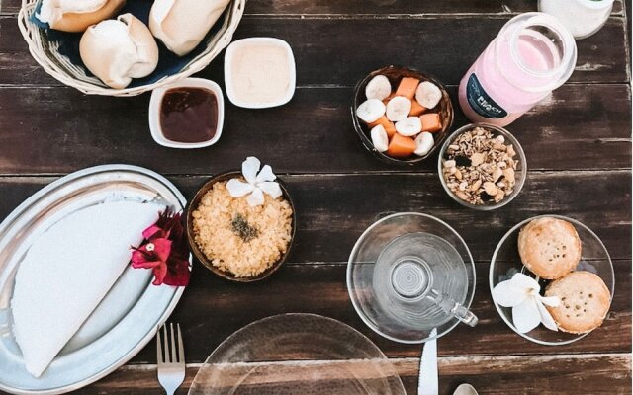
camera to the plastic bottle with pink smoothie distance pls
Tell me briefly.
Looks like 918 mm.
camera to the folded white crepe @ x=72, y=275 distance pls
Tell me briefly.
Looks like 948 mm.
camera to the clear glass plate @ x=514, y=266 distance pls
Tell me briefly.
Looks like 1005 mm.
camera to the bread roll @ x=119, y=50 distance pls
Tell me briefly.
Looks like 917 mm.
